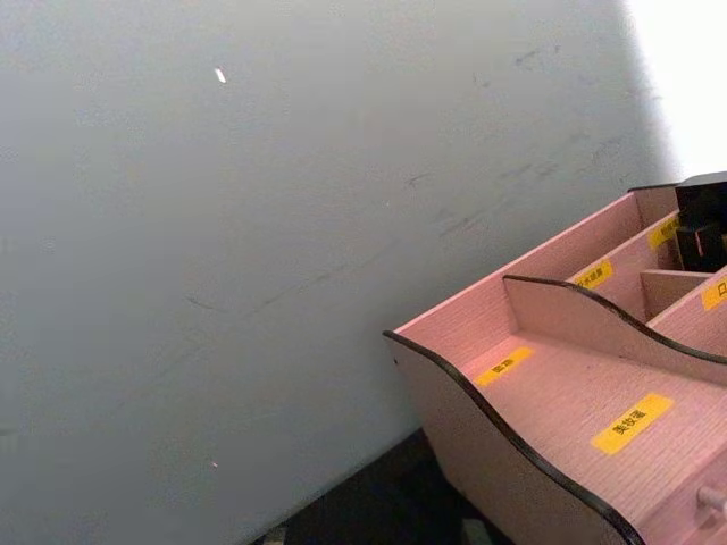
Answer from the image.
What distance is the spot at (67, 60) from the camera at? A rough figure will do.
Somewhere near 293 mm.

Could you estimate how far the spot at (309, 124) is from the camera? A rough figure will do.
352 mm or so.

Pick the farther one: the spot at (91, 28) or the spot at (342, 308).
the spot at (342, 308)

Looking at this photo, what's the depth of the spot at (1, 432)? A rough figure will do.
I'd say 330 mm.

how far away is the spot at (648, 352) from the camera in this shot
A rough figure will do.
278 mm or so.

